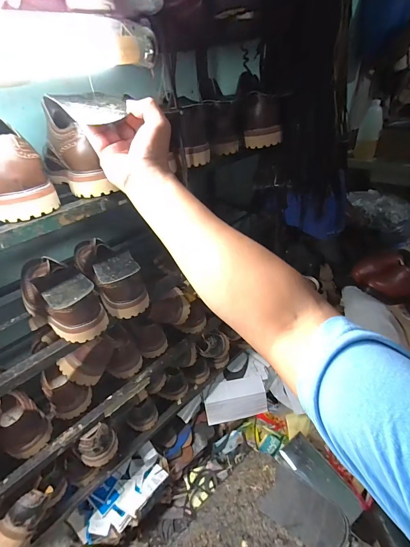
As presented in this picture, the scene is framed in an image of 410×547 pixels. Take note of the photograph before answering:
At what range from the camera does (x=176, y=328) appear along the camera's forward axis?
806 millimetres

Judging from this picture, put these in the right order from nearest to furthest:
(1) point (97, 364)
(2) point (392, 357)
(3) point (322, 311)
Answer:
(2) point (392, 357)
(3) point (322, 311)
(1) point (97, 364)

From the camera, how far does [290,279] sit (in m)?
0.275

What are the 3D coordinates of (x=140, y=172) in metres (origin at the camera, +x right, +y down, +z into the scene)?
(-0.076, -0.119, 0.332)

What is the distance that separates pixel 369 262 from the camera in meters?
1.026

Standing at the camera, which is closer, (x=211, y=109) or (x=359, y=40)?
(x=211, y=109)

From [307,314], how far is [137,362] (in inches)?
22.78

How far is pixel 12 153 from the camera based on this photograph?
1.236 ft

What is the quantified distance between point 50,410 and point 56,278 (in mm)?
352

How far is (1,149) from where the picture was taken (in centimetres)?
37.1

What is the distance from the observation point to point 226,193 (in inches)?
39.28

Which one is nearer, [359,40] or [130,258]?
[130,258]

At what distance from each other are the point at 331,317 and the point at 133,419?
72.5 centimetres

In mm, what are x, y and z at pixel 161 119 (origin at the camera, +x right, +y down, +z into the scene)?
(-53, -184, 337)

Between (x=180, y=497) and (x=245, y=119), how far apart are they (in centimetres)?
110.9

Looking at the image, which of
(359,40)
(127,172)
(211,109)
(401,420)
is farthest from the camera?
(359,40)

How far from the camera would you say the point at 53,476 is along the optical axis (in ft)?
2.221

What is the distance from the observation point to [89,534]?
74.3cm

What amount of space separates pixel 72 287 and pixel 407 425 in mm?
485

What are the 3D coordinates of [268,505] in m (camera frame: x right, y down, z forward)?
(0.109, 0.398, 0.485)

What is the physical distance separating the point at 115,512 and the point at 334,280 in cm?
99.3

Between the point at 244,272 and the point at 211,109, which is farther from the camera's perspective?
the point at 211,109

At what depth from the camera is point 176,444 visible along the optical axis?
93.4 cm
